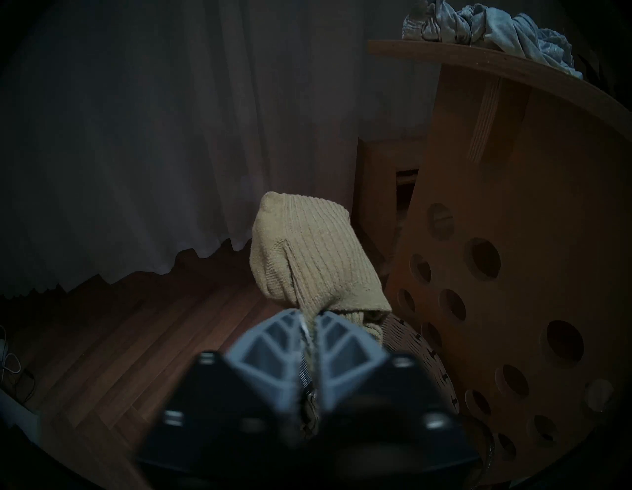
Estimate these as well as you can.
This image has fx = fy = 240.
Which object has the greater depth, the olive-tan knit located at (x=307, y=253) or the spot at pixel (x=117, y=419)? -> spot at pixel (x=117, y=419)
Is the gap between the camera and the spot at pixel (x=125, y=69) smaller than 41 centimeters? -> no
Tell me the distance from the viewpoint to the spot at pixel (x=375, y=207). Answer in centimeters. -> 101.9
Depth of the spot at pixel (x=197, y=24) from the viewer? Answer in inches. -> 21.8
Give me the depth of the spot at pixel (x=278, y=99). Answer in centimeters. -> 75.8
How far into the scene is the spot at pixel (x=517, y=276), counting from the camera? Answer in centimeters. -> 24.0
